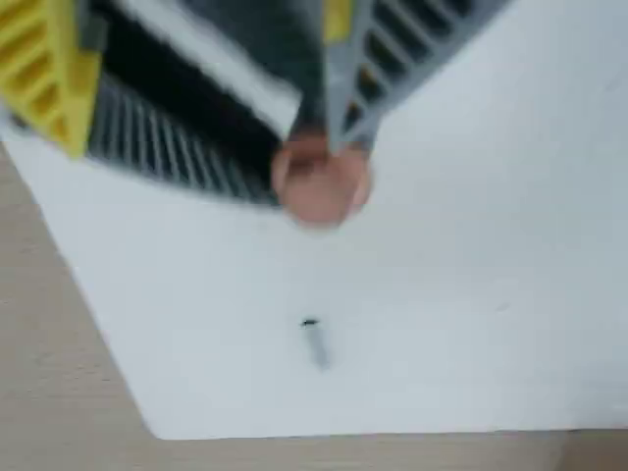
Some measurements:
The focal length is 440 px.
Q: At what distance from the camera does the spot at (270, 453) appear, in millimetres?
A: around 304 millimetres
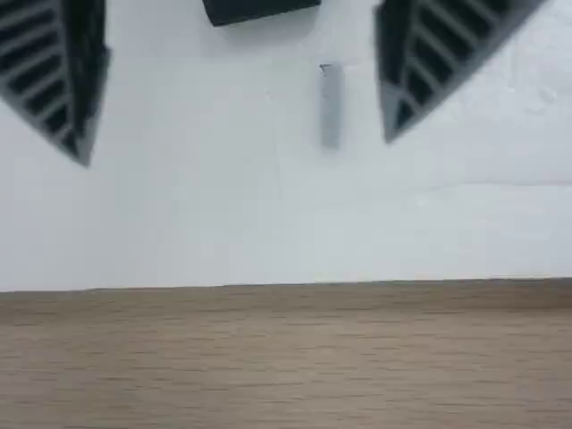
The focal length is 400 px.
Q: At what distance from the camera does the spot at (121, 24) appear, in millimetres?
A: around 285 millimetres
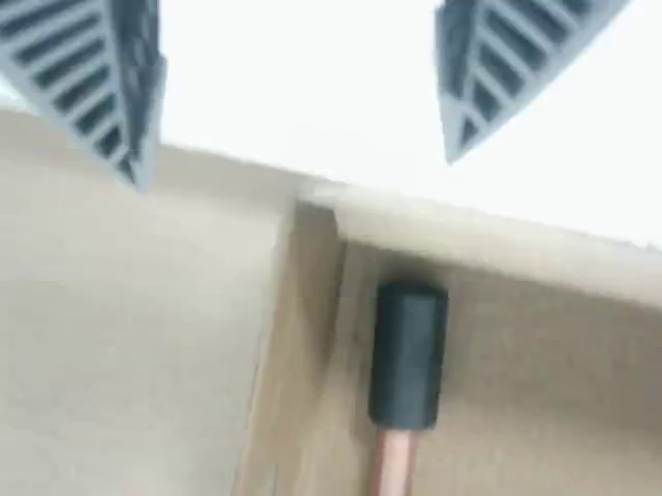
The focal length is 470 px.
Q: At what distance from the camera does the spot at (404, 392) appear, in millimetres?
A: around 194 millimetres
